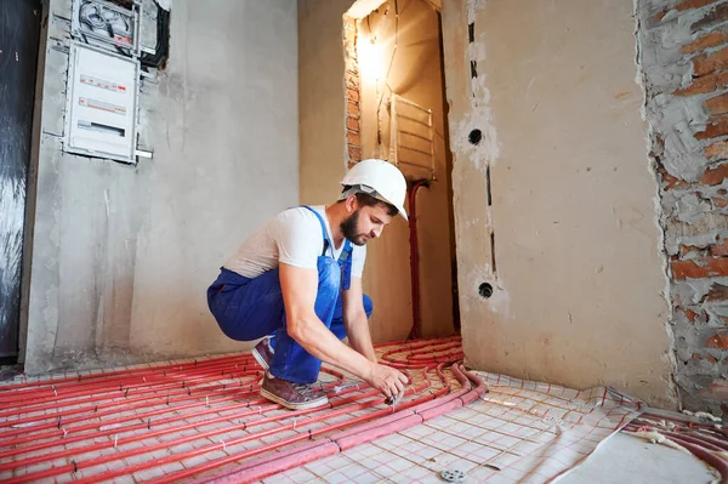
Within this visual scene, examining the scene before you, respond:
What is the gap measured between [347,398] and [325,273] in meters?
0.53

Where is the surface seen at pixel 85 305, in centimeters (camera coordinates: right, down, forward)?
(-161, 36, 235)

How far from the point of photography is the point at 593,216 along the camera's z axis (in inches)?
66.8

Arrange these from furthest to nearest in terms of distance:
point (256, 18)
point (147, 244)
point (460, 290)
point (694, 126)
point (256, 18) → point (147, 244) → point (460, 290) → point (694, 126)

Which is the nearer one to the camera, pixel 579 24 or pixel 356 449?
pixel 356 449

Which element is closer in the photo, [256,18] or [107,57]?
[107,57]

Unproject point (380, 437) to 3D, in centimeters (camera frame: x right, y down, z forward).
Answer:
(5, 62, 128)

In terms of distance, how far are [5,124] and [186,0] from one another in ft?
4.68

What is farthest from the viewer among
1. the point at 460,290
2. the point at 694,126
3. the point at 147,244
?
the point at 147,244

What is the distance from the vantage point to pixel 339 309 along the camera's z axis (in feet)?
6.37

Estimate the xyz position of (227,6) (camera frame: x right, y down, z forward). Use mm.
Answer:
(-1036, -1786, 3090)

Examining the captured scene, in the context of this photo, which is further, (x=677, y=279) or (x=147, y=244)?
(x=147, y=244)

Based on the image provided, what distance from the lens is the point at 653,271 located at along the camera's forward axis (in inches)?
60.7

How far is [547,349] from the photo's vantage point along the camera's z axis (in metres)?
1.82

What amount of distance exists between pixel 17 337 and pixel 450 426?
8.01 feet

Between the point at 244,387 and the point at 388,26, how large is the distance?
9.77ft

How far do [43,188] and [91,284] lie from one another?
0.59 meters

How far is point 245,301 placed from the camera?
1.72m

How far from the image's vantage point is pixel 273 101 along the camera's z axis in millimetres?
3264

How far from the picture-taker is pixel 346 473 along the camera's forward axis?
42.0 inches

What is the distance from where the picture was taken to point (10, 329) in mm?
2299

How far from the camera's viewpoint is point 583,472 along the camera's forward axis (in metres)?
1.07

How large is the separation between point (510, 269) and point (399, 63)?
2209mm
